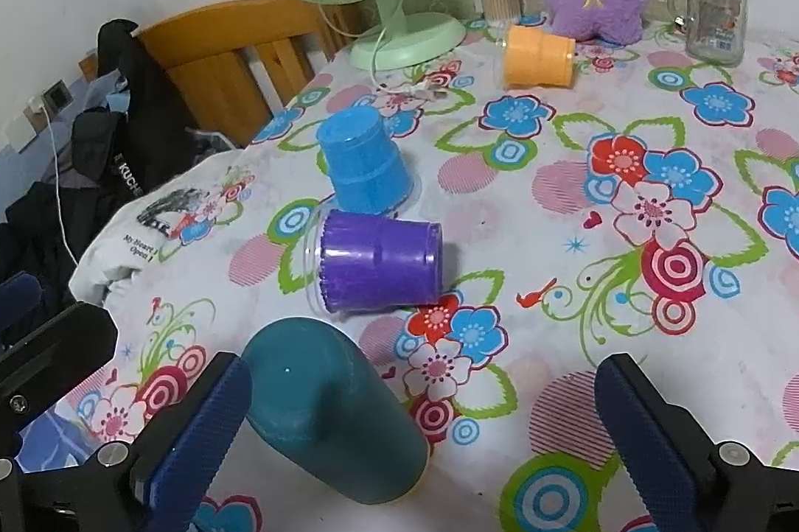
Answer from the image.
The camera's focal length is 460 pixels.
### To bring the blue cup at pixel (365, 166) to the orange cup at pixel (537, 56), is the motion to the right or to the left in the image?
right

### If the robot picked up the blue cup at pixel (365, 166) and carried it over to the orange cup at pixel (537, 56), would it move up or down in the image?
up

### For the orange cup at pixel (537, 56), the stationary target, which direction must the purple cup at pixel (378, 262) be moved horizontally in the image?
right

### Is the purple cup at pixel (378, 262) less wide than 4 cm? Write 1 for yes and 0 for no.
0

### Moving the orange cup at pixel (537, 56) so it sits at the purple cup at pixel (378, 262): farther from the camera, or closer to the camera?
closer

